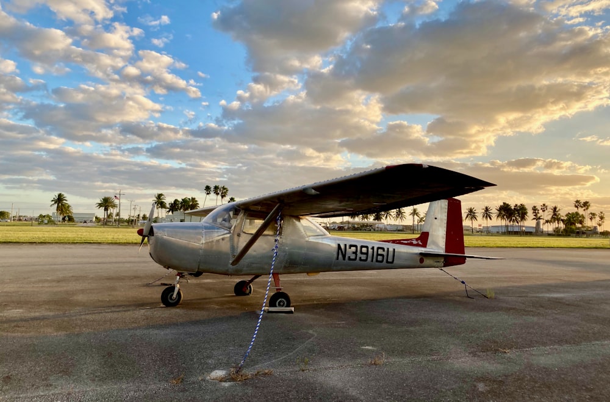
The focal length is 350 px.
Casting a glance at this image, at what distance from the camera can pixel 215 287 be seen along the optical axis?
33.3 ft

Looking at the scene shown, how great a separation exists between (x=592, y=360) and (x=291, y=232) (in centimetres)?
547

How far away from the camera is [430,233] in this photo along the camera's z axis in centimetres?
983

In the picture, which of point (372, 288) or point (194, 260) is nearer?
point (194, 260)

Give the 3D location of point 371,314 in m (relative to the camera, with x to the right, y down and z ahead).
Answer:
(1.36, 2.32, 7.11)

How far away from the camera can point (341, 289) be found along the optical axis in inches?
407

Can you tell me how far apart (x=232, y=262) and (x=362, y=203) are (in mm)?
3006

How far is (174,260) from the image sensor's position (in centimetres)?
691

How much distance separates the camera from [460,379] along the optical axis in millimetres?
3869

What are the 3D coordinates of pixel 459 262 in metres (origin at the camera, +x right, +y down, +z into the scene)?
(4.34, 1.73, 9.78)

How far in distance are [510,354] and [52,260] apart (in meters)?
17.6

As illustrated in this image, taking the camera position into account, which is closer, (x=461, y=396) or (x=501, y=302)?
(x=461, y=396)

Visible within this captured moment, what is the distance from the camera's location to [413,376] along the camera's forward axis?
3.89 meters

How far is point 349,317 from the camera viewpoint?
678 centimetres

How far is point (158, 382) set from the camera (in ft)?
11.8

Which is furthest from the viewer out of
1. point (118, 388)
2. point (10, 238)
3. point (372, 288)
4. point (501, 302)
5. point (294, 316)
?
point (10, 238)

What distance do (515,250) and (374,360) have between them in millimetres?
34194

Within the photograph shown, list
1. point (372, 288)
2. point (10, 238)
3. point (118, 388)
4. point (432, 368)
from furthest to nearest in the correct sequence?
point (10, 238) > point (372, 288) > point (432, 368) > point (118, 388)

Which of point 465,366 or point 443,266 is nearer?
point 465,366

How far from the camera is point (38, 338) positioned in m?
4.98

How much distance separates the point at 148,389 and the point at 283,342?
6.67 feet

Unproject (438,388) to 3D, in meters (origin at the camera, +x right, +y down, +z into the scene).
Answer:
(1.39, 1.94, 3.61)

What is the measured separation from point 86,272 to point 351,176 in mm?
10993
